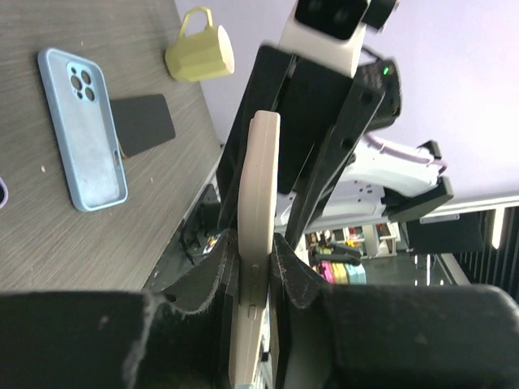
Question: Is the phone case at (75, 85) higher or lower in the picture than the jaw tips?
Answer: higher

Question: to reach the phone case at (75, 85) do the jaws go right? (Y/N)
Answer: N

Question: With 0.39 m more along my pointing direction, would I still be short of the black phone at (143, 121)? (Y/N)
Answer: N

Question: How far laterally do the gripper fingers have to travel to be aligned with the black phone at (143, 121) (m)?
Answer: 0.164 m to the left

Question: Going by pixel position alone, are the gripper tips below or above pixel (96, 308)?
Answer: above

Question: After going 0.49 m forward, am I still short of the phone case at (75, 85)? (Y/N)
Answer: N

